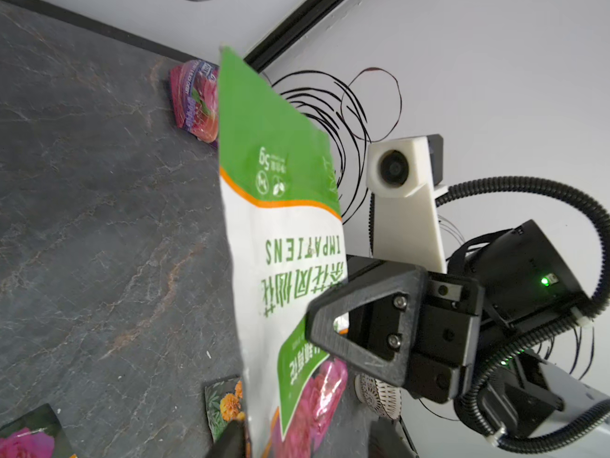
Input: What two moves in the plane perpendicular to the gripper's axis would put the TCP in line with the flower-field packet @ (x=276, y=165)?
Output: left by 1.0 centimetres and up by 6.4 centimetres
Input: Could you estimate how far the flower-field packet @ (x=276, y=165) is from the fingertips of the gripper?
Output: 7.8 centimetres
